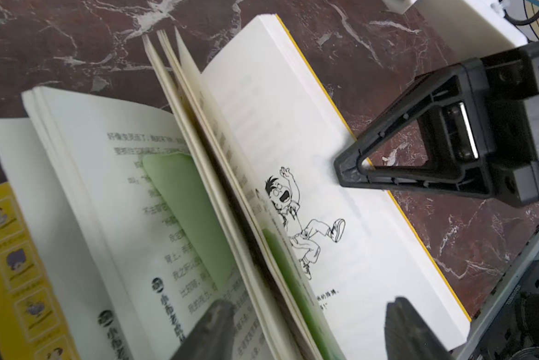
(1) A box must be placed so both the printed page at 104,132 and the book at 308,250 are to its left in the image. Which one should it sit just beside, the printed page at 104,132 or the book at 308,250?
Solution: The book
(2) If an outpainting tool extended the scene outward past the book at 308,250, away from the printed page at 104,132, which border would grow, left or right?
Solution: Right
(3) Once the picture is rotated 180 degrees, which would have the smaller top-origin y pixel value, the book at 308,250 or the printed page at 104,132?
Solution: The book
